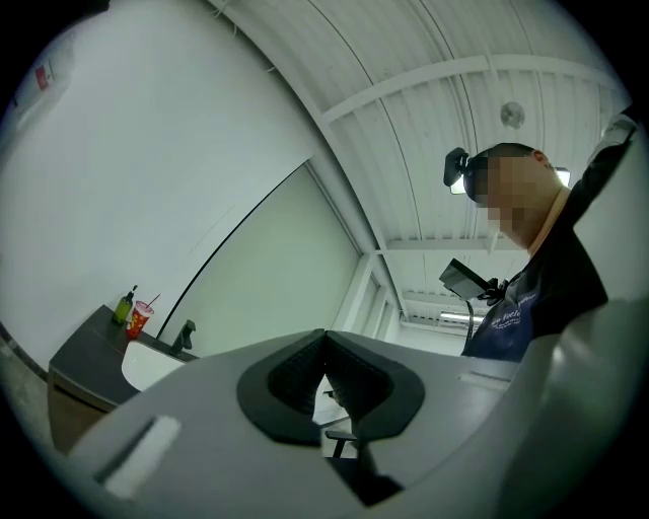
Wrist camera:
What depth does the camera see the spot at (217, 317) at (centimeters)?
around 80.2 centimeters
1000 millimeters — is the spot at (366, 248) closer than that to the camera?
no
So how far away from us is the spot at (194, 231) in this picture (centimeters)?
around 62.6 centimeters
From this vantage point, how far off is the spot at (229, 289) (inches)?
around 34.3 inches
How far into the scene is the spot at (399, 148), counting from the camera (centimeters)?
around 113.3 centimeters
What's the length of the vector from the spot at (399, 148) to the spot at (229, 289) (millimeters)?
around 1765 millimeters
